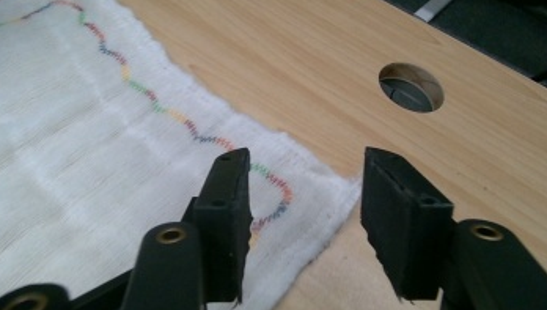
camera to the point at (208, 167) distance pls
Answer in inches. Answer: Approx. 7.4in.
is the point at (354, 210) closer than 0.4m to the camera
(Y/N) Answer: Y.
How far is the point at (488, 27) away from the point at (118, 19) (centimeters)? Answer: Approx. 171.9cm.
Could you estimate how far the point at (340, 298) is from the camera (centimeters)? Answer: Approx. 16.1cm.
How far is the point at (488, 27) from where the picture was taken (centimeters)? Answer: Approx. 150.1cm.
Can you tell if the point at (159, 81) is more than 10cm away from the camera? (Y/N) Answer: Y.
